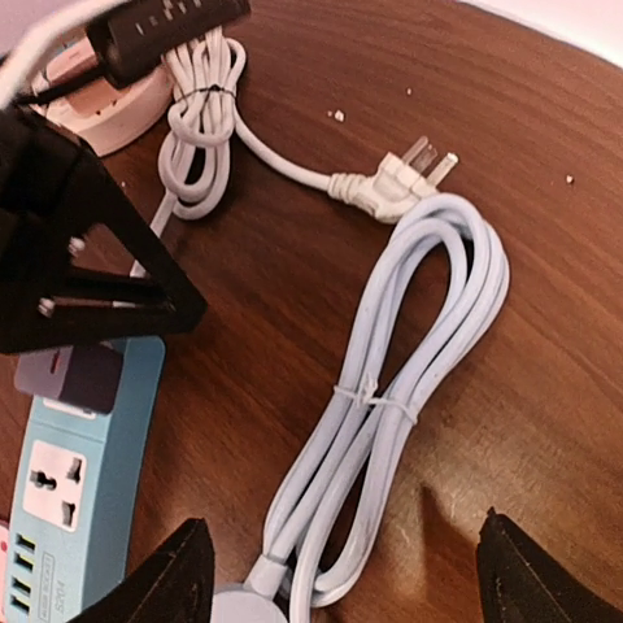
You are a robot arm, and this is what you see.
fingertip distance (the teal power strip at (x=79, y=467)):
12.5 cm
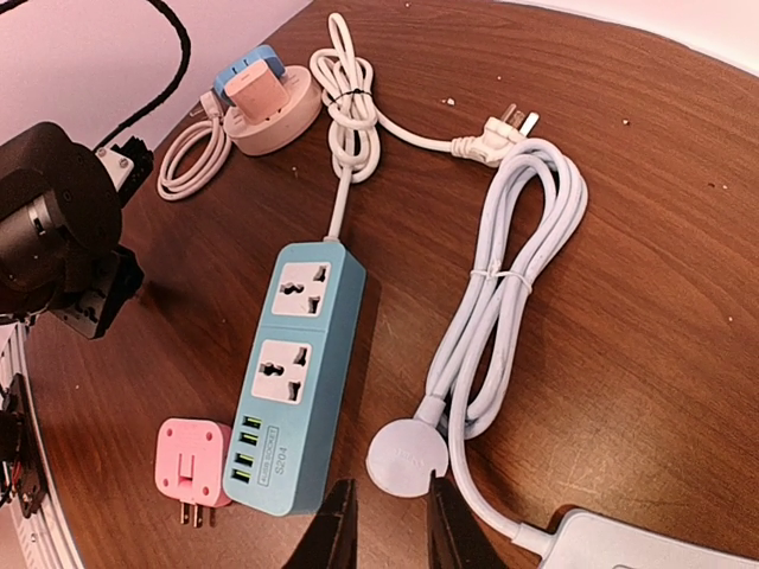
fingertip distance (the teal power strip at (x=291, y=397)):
12.4 cm
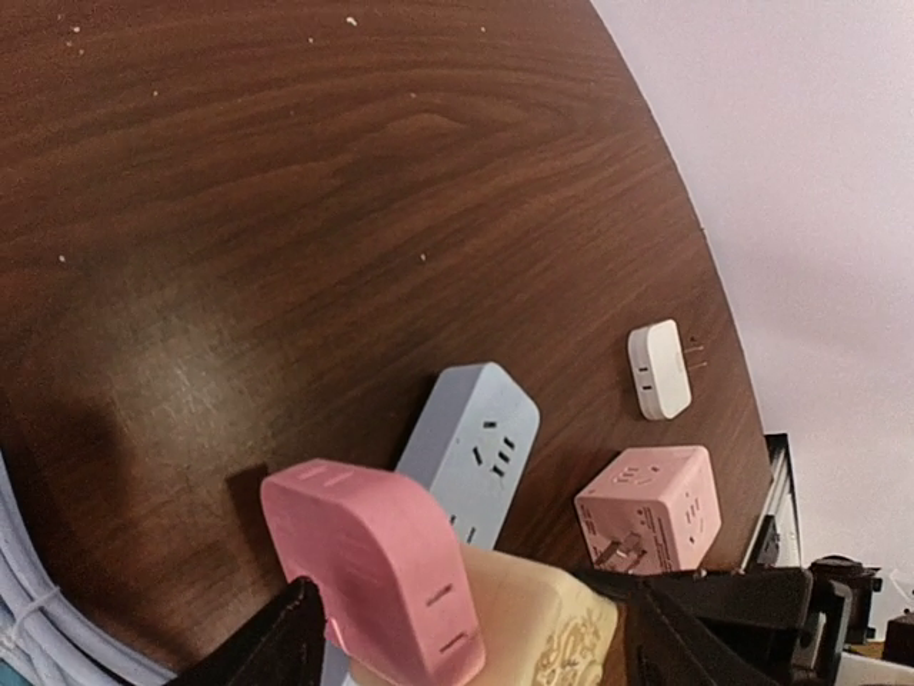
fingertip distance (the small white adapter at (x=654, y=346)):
25.3 cm
